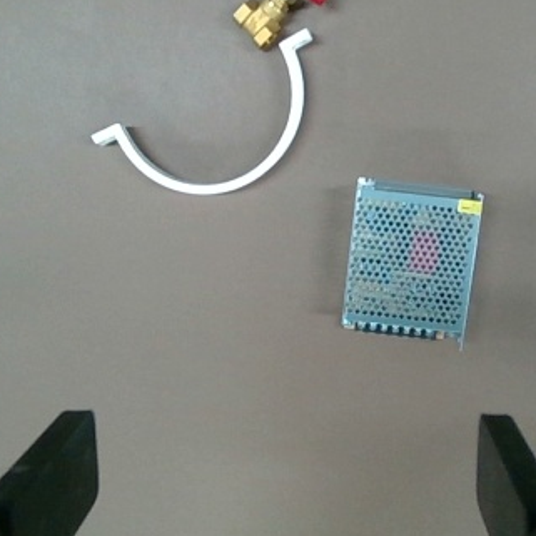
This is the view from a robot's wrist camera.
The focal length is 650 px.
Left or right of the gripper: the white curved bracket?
Left, I think.
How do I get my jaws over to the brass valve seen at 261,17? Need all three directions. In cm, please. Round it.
To get to the brass valve seen at 261,17: 4 cm to the left, 18 cm up and 37 cm forward.
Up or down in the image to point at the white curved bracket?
Up in the wrist-cam view.
